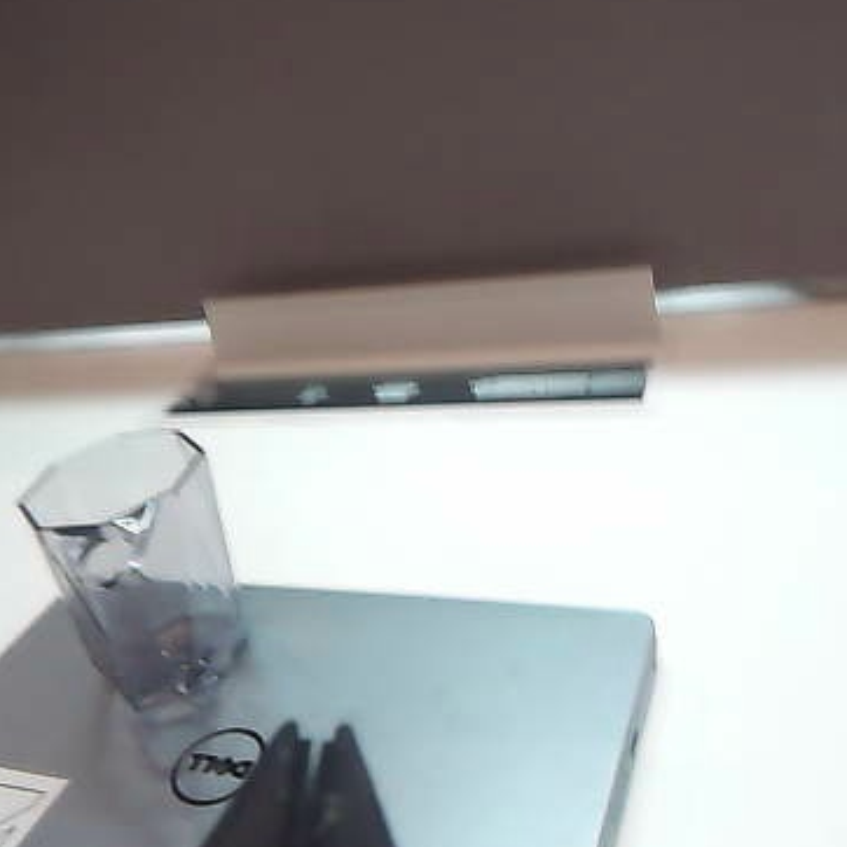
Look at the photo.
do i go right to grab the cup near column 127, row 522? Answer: No.
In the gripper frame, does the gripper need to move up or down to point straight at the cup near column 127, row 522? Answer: Down.
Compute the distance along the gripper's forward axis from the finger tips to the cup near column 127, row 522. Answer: ~269 millimetres.
